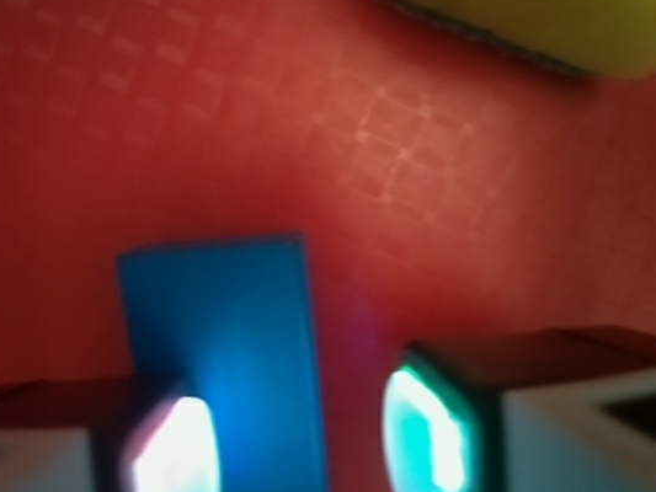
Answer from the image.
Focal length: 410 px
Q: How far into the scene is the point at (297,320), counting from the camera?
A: Approximately 6.1 cm
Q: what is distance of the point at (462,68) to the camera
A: Approximately 6.8 cm
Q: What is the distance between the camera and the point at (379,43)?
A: Approximately 6.6 cm
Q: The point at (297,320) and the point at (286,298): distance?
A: Approximately 0.4 cm
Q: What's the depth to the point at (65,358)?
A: Approximately 6.8 cm
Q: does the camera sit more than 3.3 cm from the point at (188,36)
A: Yes
